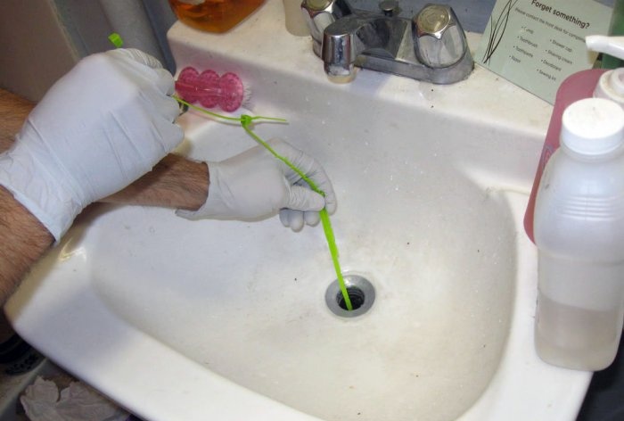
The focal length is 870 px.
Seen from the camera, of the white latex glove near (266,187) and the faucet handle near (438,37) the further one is the white latex glove.
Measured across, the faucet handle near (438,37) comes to 5 centimeters.
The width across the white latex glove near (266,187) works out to 9 centimeters.
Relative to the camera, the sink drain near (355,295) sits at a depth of 106 centimeters.
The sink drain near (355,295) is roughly 6 centimeters across.
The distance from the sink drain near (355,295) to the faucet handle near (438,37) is 34 centimeters.
